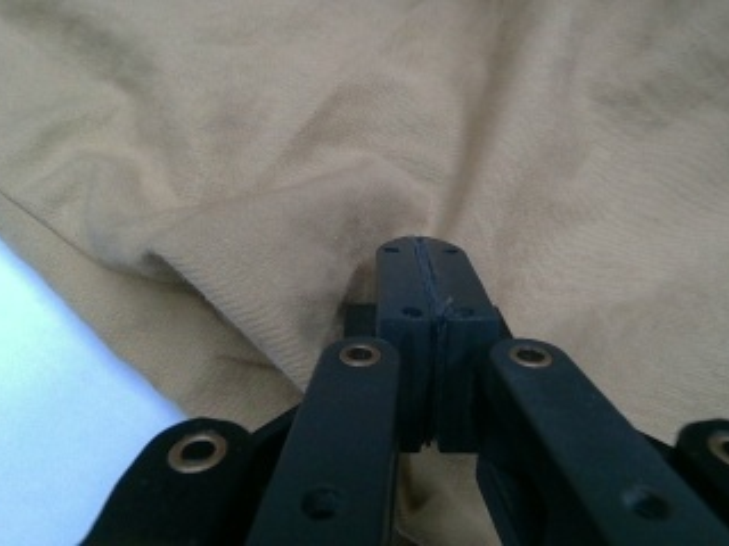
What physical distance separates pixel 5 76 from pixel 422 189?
0.341 feet

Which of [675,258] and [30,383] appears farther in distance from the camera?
[675,258]

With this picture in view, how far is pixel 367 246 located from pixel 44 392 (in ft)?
0.246

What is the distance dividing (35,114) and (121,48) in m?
0.029

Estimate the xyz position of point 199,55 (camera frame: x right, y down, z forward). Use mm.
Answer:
(-45, -59, 135)

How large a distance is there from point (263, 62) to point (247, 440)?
11.4 cm

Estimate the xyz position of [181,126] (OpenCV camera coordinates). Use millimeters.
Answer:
(-45, -36, 122)

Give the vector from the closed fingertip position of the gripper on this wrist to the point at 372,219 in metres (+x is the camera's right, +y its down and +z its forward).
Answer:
(-0.012, -0.015, 0.008)

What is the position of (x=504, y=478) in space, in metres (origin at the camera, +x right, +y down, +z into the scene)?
(0.020, 0.030, 0.070)

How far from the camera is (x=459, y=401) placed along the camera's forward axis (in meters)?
0.081

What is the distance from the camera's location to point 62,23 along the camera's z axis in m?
0.129

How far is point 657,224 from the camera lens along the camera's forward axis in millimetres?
135

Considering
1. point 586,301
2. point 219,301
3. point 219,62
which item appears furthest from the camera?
point 219,62

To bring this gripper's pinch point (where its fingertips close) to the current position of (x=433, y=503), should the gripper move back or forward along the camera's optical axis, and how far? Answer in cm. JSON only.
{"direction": "back", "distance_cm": 2.2}

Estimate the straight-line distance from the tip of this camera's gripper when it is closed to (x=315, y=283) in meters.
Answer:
0.025

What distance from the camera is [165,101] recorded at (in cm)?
12.5

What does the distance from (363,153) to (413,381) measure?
0.237 feet

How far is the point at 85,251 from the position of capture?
0.101 m

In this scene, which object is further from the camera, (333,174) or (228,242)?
(333,174)

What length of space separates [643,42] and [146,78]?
0.162m

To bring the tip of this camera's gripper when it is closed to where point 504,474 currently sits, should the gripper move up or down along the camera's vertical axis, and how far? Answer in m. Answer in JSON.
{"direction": "down", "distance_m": 0.027}

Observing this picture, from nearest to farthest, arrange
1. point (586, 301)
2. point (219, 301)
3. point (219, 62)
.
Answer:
1. point (219, 301)
2. point (586, 301)
3. point (219, 62)

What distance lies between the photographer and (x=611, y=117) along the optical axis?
6.16 inches

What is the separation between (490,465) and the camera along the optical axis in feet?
0.245

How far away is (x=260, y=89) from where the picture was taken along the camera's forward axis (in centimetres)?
13.5

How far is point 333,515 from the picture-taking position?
0.048m
